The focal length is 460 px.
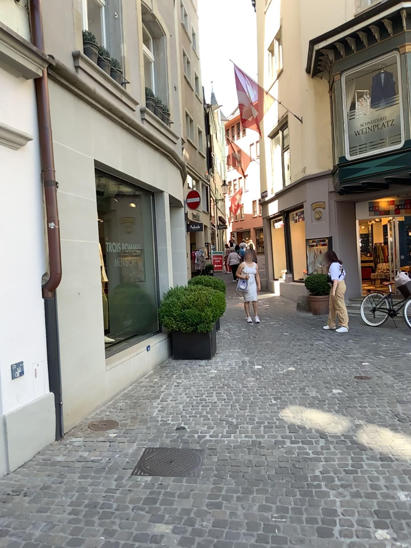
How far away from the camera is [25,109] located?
3766 millimetres

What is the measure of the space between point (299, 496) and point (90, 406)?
2.48 meters

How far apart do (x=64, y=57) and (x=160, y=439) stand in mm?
3713

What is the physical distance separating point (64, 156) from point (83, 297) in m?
1.42

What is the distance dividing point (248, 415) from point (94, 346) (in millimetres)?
1734

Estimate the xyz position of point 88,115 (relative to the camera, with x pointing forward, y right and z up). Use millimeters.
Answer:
(4891, -1272, 1682)

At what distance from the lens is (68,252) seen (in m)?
4.50

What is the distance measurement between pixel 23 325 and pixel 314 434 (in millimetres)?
2645

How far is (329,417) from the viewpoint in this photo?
4355mm

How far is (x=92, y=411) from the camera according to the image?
15.5 ft

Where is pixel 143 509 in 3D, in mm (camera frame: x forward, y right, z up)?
(2898, -400, -1507)

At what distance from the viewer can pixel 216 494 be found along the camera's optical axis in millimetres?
3055

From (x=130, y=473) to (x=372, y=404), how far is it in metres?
2.56

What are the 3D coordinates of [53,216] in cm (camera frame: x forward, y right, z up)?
(396, -133, 49)

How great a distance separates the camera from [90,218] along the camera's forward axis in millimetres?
4812

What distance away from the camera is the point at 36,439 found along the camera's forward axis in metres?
3.77

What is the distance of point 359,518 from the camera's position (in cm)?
274

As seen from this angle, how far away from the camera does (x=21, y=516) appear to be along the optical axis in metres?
2.86
